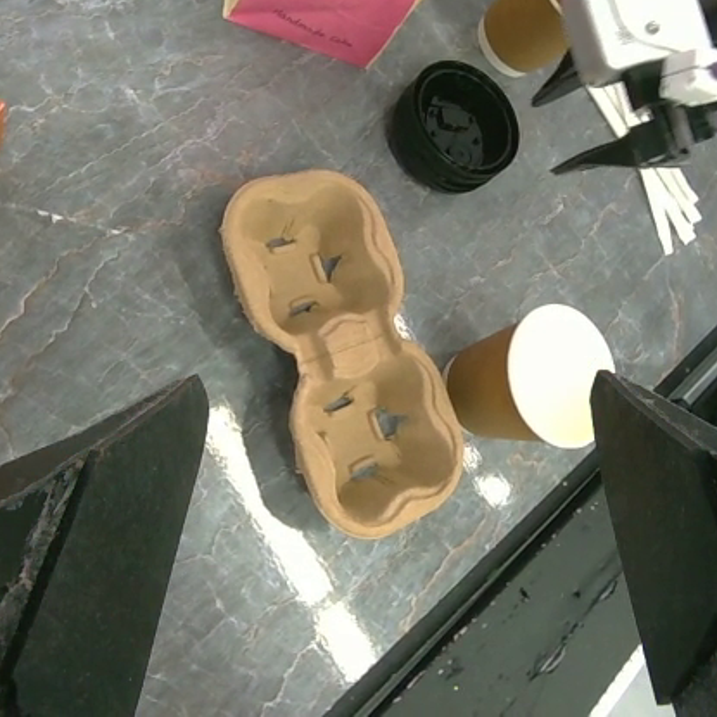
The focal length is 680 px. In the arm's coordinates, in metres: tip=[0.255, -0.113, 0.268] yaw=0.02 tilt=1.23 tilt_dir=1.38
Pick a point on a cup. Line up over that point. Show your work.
Cup: pixel (519, 384)
Where the gripper would land: (160, 461)
Gap right in the image ≈ 0.180 m
Gap up in the image ≈ 0.044 m
Image right, in the arm's axes = (cos(yaw), sin(yaw)) = (cos(0.02), sin(0.02)) = (1.000, 0.020)
Image up, in the arm's axes = (-sin(yaw), cos(yaw)) = (-0.020, 1.000)
Move = gap right * image right + gap up * image up = 0.180 * (1.000, 0.020) + 0.044 * (-0.020, 1.000) = (0.179, 0.048) m
Goal = tip + move = (0.255, -0.113) + (0.179, 0.048) = (0.434, -0.065) m
Distance to move = sqrt(0.179^2 + 0.048^2) = 0.185 m
Lined up before the move (within 0.02 m)? 0.185 >= 0.02, so no
